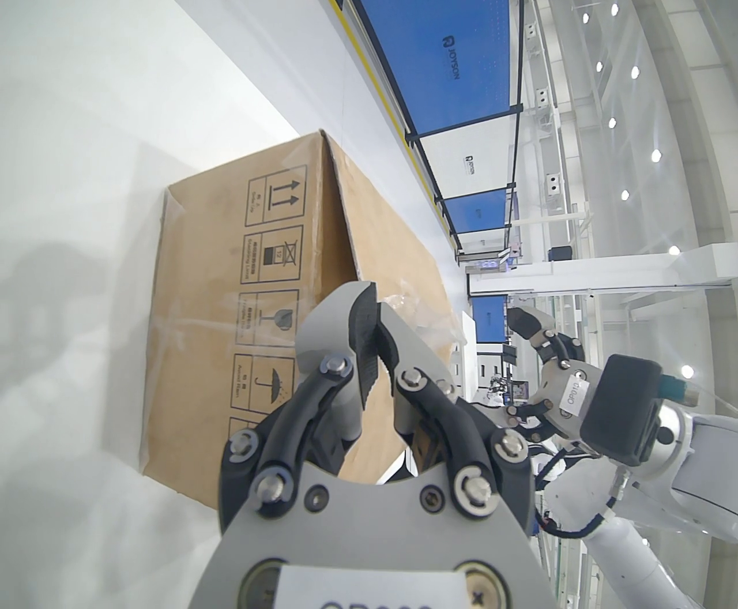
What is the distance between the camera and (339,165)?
16.9cm

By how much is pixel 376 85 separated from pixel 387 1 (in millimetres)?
538

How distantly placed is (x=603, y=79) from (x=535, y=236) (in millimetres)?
3429

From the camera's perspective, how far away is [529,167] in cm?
556.6

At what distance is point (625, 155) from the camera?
16.421 feet

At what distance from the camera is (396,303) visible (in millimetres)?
219

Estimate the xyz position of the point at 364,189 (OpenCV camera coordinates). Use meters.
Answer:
(-0.010, -0.085, 0.203)

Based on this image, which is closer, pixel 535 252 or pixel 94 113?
pixel 94 113

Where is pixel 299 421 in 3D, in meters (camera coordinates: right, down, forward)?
(-0.021, 0.032, 0.075)

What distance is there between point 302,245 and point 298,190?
0.119ft

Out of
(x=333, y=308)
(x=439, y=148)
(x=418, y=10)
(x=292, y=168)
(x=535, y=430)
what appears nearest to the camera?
(x=333, y=308)

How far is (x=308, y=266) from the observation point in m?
0.15

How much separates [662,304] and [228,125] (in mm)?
7008

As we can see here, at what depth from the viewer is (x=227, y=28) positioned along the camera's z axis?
943 mm

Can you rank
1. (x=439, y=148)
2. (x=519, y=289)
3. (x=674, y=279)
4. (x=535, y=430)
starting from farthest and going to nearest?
(x=519, y=289)
(x=674, y=279)
(x=439, y=148)
(x=535, y=430)

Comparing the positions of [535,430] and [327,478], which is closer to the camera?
[327,478]

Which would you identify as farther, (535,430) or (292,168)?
(535,430)

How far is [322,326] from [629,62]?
782.3 cm

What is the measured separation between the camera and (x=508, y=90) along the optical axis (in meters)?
2.24

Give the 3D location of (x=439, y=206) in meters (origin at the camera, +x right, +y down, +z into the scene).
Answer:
(0.942, -1.506, 4.215)

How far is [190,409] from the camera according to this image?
179 millimetres

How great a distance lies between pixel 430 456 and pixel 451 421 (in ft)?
0.05

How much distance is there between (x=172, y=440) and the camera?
18.3 centimetres
